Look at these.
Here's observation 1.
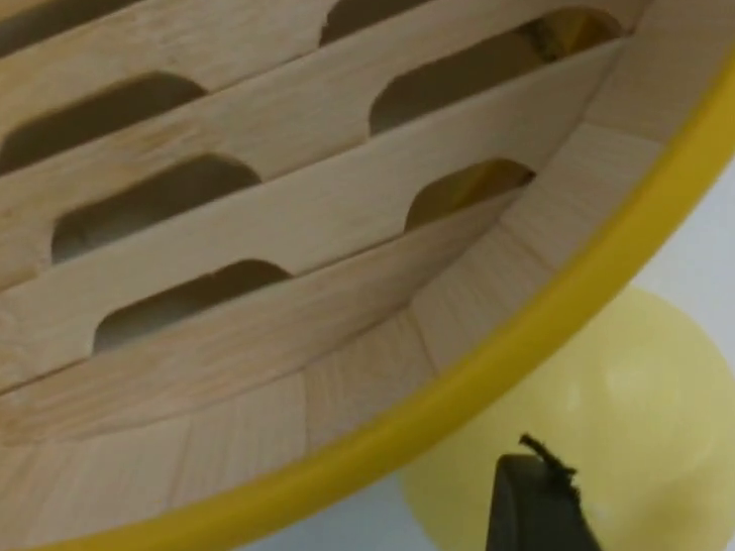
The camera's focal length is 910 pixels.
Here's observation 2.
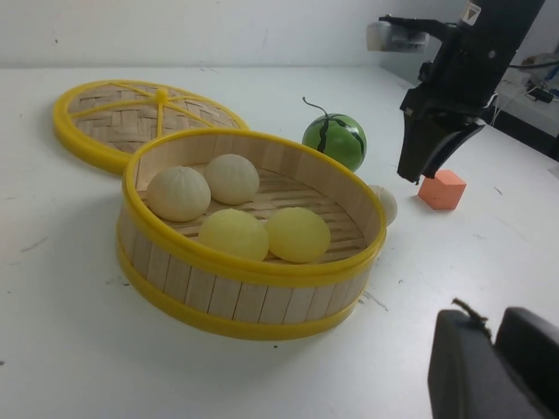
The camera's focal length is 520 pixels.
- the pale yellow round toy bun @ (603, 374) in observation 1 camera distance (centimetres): 13
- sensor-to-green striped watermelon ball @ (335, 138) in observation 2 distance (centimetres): 59
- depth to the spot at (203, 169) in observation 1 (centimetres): 13
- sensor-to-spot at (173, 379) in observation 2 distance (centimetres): 34
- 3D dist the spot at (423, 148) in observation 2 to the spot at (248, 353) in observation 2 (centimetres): 25
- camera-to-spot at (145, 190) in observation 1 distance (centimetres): 13
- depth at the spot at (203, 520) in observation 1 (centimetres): 10
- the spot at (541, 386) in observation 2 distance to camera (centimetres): 9
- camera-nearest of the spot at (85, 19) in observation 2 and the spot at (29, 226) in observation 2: spot at (29, 226) in observation 2
